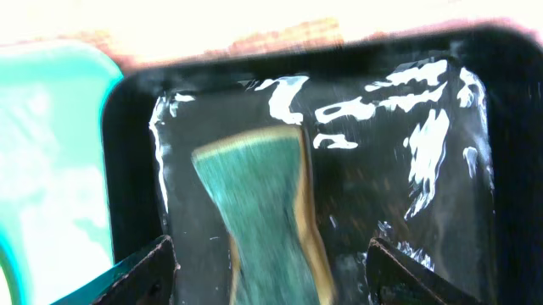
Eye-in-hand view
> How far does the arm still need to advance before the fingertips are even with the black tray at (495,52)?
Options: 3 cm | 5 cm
5 cm
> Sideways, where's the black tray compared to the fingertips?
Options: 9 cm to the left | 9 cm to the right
9 cm to the right
